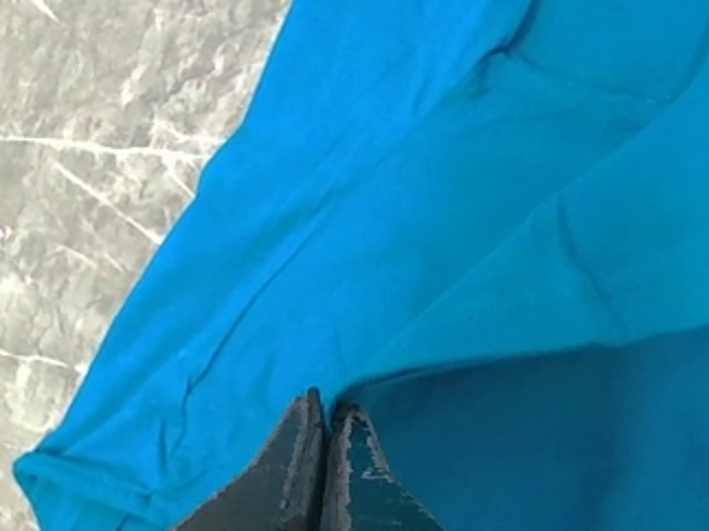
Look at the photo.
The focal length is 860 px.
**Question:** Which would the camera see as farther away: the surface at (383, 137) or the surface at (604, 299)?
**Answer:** The surface at (383, 137).

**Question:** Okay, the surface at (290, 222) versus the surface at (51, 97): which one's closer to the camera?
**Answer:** The surface at (290, 222).

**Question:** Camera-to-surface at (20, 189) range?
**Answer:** 40.4 centimeters.

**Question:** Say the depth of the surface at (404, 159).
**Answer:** 31.4 centimeters.

